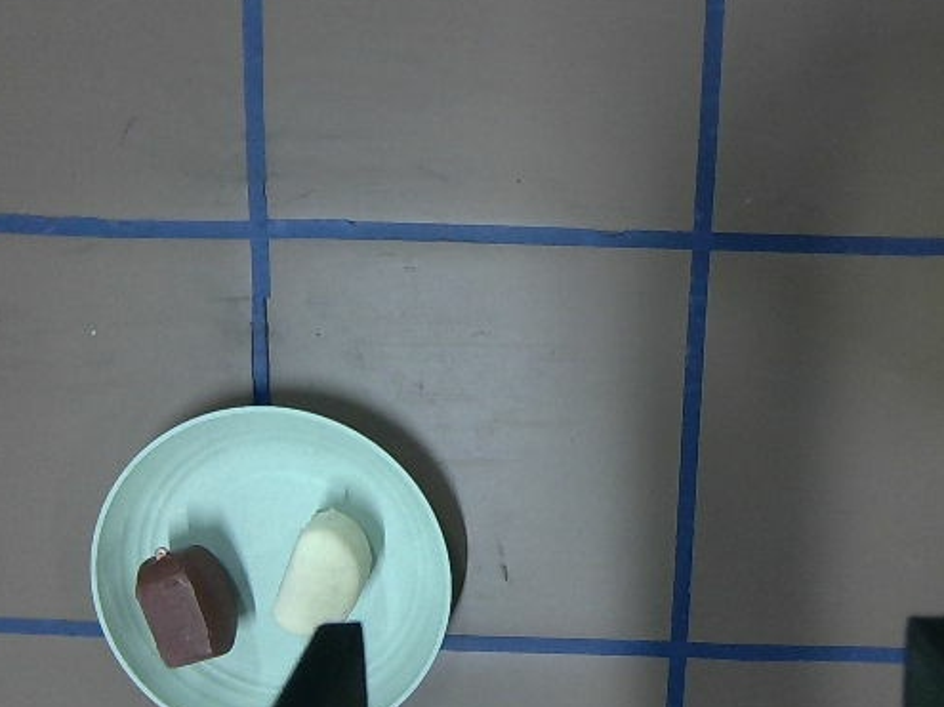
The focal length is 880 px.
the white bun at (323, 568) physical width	0.041 m
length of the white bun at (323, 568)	0.066 m
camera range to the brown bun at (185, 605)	0.465 m
